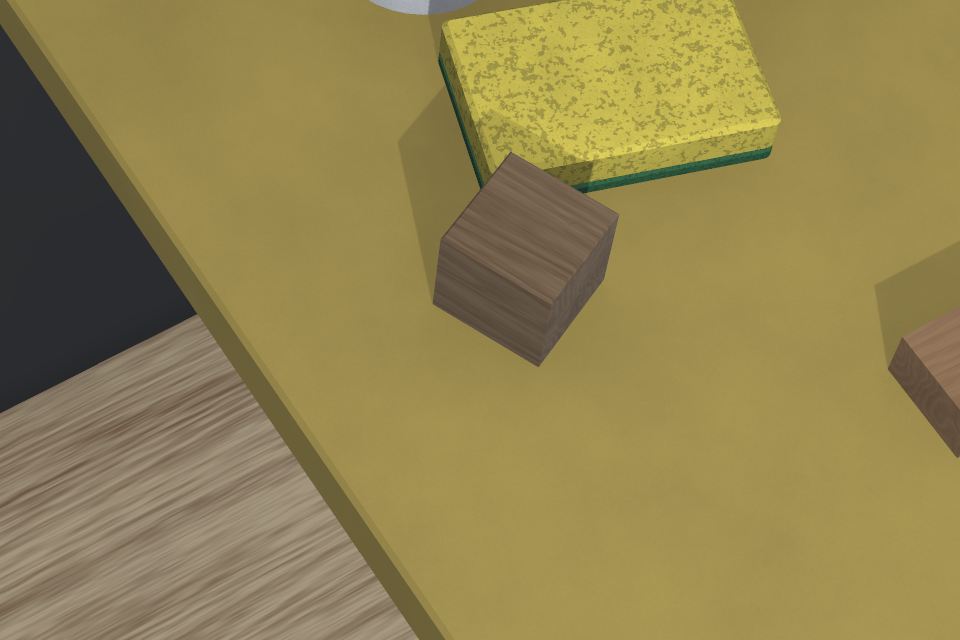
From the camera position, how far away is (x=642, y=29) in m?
0.885

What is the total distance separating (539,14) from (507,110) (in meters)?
0.045

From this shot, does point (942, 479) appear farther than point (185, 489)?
No

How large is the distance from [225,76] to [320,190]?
60 millimetres

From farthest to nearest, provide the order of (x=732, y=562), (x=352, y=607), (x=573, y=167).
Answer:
(x=352, y=607), (x=573, y=167), (x=732, y=562)

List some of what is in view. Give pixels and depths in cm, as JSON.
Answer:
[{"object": "cube", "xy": [524, 258], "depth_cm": 80.7}]

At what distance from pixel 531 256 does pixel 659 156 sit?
8.4 cm

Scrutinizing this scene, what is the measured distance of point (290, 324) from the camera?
83.8 centimetres

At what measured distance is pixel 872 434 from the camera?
0.834 m

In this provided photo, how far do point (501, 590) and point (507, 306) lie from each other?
9.6 cm

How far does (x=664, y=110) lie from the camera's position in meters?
0.867

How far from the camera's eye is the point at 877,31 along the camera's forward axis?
3.032 ft

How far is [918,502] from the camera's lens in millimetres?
822

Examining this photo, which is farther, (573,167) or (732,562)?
(573,167)

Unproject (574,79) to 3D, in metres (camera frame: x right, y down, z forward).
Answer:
(0.034, -0.086, 0.871)

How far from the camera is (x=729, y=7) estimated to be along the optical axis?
894 millimetres

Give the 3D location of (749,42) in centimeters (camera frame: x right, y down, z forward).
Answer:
(9.9, -10.2, 88.8)

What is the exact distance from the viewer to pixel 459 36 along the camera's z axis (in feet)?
2.877
